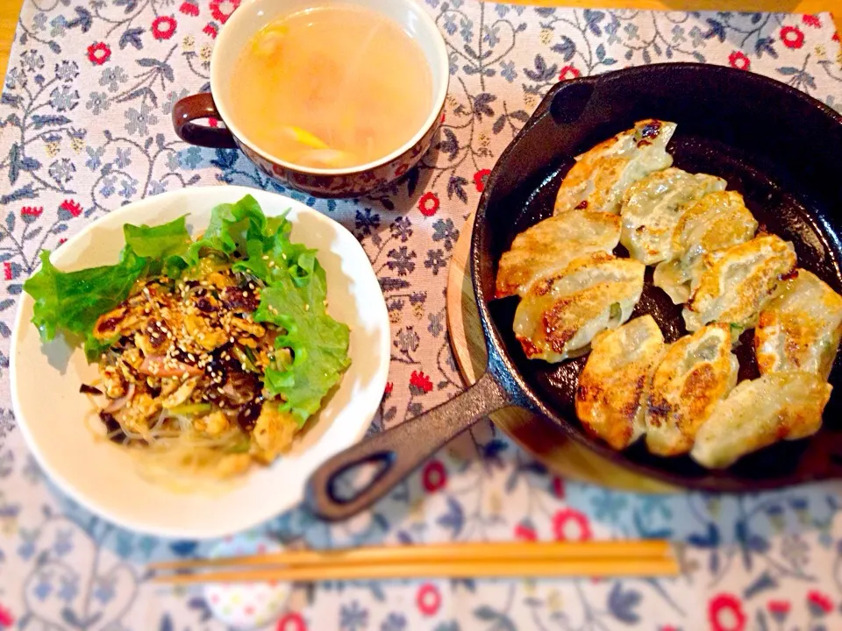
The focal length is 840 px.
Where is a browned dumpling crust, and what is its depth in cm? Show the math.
Pixel: (760, 416)
Edge pixels: (690, 453), (829, 385)
Size in pixels = √((829 − 690)² + (453 − 385)²) = 155 px
Physical size ≈ 7.3 cm
Distance = focal length × physical size ÷ size in pixels = 840 × 7.3 ÷ 155 = 39.6 cm
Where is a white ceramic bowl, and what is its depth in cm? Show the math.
Pixel: (118, 468)
Edge pixels: (34, 455), (381, 294)
Size in pixels = √((381 − 34)² + (455 − 294)²) = 383 px
Physical size ≈ 17.2 cm
Distance = focal length × physical size ÷ size in pixels = 840 × 17.2 ÷ 383 = 37.7 cm
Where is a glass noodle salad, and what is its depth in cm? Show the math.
Pixel: (200, 340)
Edge pixels: (24, 287), (345, 369)
Size in pixels = √((345 − 24)² + (369 − 287)²) = 331 px
Physical size ≈ 15.3 cm
Distance = focal length × physical size ÷ size in pixels = 840 × 15.3 ÷ 331 = 38.8 cm
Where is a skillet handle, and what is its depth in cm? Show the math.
Pixel: (400, 450)
Edge pixels: (309, 507), (502, 386)
Size in pixels = √((502 − 309)² + (507 − 386)²) = 228 px
Physical size ≈ 9.3 cm
Distance = focal length × physical size ÷ size in pixels = 840 × 9.3 ÷ 228 = 34.3 cm
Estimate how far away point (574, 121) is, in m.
0.457
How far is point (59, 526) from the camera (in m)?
0.348
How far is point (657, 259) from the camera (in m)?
0.444
